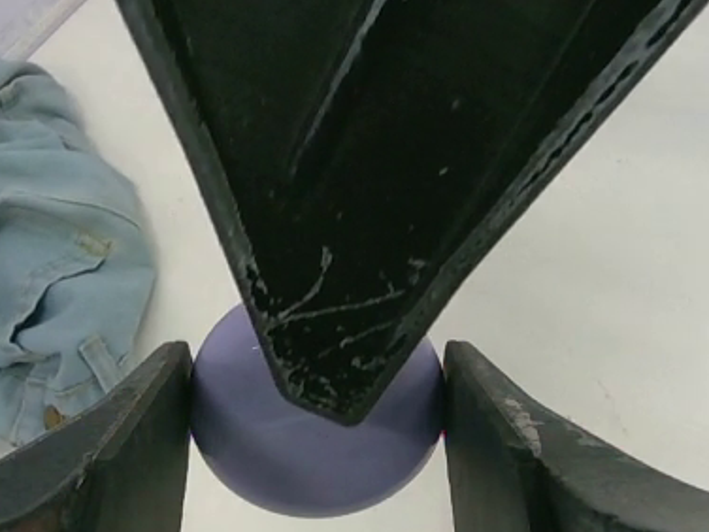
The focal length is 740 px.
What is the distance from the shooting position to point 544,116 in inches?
3.05

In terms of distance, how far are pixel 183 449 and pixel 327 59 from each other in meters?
0.085

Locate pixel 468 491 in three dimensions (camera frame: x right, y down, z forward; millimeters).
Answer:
(19, 37, 122)

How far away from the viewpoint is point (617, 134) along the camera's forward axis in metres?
0.432

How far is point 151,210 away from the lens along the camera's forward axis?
1.599 ft

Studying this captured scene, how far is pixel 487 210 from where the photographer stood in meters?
0.084

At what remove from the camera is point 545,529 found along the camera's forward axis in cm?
8.3

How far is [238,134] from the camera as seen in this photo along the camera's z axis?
8.2cm

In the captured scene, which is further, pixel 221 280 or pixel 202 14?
pixel 221 280

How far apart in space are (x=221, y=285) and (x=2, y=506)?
1.216 feet

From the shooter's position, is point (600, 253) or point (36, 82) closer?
point (600, 253)

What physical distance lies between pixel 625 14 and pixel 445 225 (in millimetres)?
30

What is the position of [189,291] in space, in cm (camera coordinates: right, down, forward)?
(-10.0, 1.5, 44.3)

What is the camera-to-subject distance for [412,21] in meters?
0.074

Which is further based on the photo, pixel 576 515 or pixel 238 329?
pixel 238 329

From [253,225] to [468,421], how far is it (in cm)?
5.4

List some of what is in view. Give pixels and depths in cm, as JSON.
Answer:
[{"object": "lilac disc", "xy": [323, 472], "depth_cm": 13.4}]

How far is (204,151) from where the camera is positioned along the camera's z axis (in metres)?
0.083
